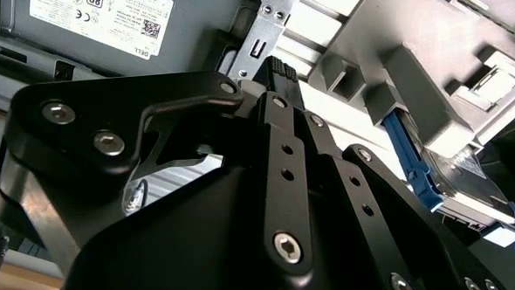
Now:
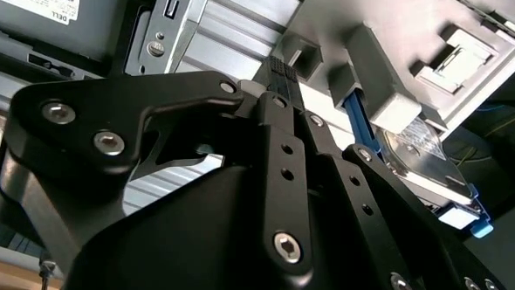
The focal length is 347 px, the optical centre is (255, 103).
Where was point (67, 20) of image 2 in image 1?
[148, 55]
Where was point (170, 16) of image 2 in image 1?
[255, 55]
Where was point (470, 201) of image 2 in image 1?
[514, 220]
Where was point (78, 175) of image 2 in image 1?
on the gripper
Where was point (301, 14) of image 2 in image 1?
[342, 35]
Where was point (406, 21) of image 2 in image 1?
[444, 42]
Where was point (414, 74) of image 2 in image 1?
[450, 93]
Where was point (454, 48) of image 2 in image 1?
[491, 68]
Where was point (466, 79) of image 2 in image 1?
[501, 97]
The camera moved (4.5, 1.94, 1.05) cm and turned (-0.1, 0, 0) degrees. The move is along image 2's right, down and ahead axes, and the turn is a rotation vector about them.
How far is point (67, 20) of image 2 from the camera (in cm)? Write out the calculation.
In image 1: (148, 55)
Lens distortion: small
Without the rotation = (148, 55) rotated by (0.1, 0, 0) degrees = (148, 54)
Parallax in x = 148 - 67 = 81 px
Pixels from centre = 148 - 255 = -107 px
Depth = (focal length * move right - pixels from centre * move ahead) / parallax = (347 * 4.5 - (-107) * 1.05) / 81 = (1561.5 - (-112.35)) / 81 = 1673.85 / 81 = 20.7 cm
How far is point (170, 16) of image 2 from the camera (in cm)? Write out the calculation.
In image 1: (255, 55)
Lens distortion: small
Without the rotation = (255, 55) rotated by (0.1, 0, 0) degrees = (255, 54)
Parallax in x = 255 - 170 = 85 px
Pixels from centre = 255 - 255 = 0 px
Depth = (focal length * move right - pixels from centre * move ahead) / parallax = (347 * 4.5 - 0 * 1.05) / 85 = (1561.5 - 0) / 85 = 1561.5 / 85 = 18.4 cm
